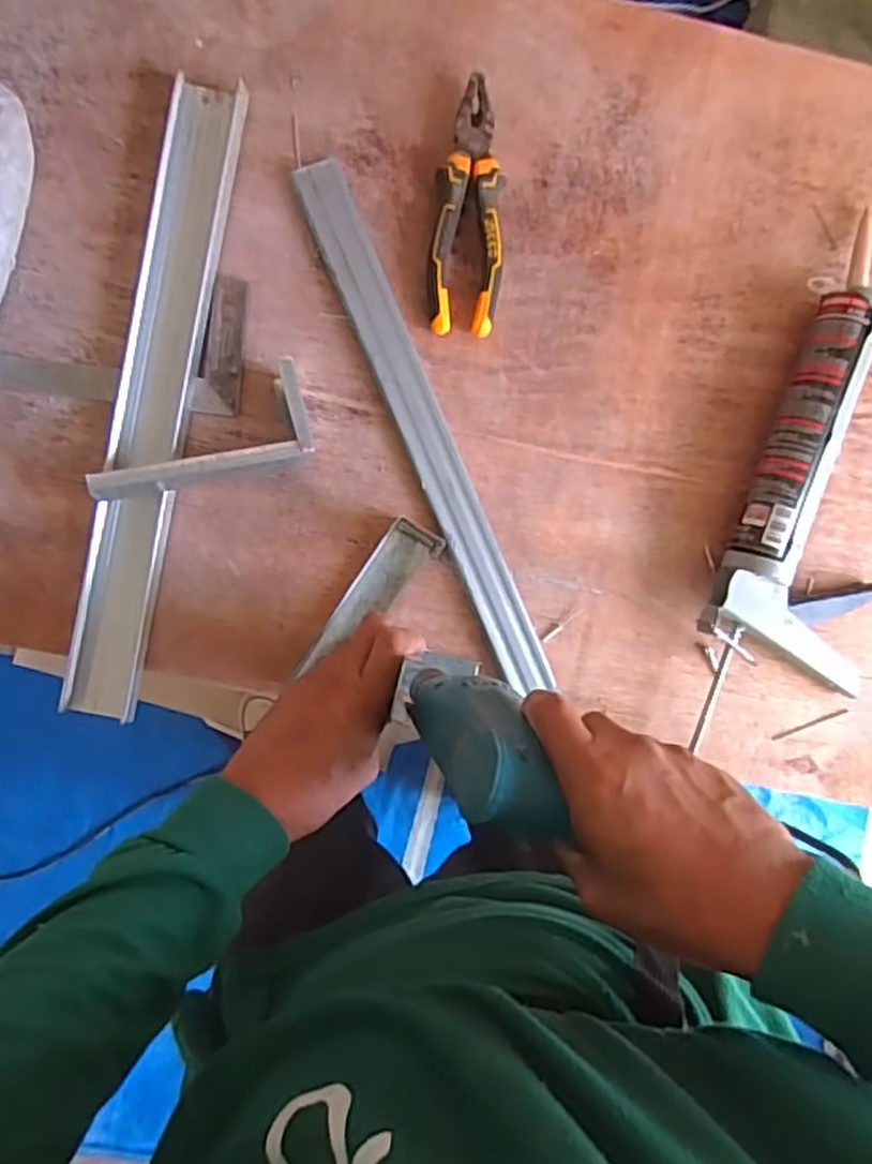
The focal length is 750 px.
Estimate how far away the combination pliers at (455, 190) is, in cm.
58.2
